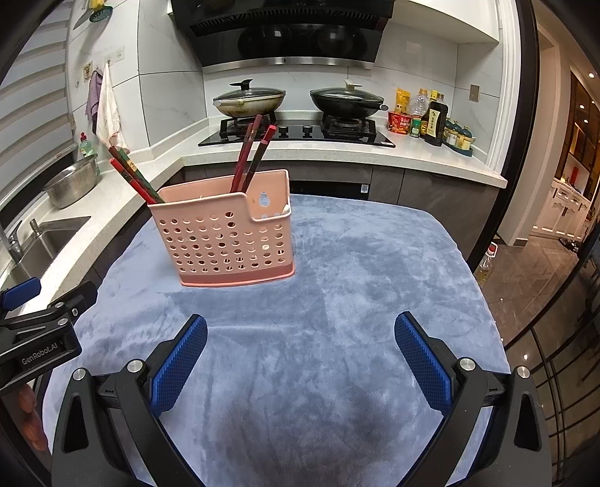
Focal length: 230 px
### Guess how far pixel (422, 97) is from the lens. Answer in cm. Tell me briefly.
The scene depth at pixel (422, 97) is 92 centimetres.

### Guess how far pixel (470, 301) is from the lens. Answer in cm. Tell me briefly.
The scene depth at pixel (470, 301) is 29 centimetres.

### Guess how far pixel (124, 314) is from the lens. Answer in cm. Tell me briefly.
The scene depth at pixel (124, 314) is 28 centimetres.

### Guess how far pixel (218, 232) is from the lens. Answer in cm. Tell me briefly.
The scene depth at pixel (218, 232) is 28 centimetres.

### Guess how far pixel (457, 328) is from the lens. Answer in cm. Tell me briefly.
The scene depth at pixel (457, 328) is 26 centimetres.

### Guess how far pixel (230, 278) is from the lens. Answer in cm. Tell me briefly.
The scene depth at pixel (230, 278) is 33 centimetres.

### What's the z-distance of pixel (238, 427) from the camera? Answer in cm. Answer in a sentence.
The estimated depth of pixel (238, 427) from the camera is 19 centimetres.

